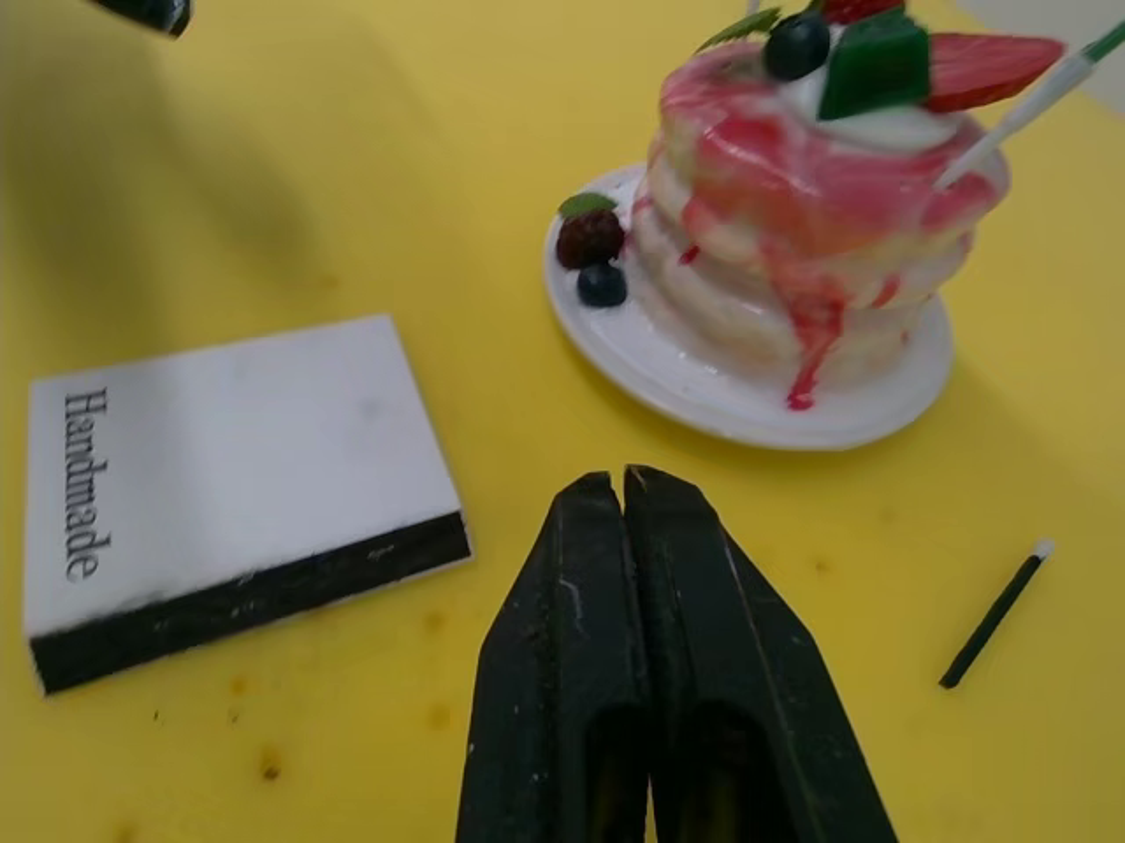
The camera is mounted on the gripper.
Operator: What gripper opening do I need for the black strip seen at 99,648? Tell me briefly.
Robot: Something like 1.0 centimeters.
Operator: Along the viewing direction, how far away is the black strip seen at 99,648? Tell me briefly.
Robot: Around 12.9 centimeters.
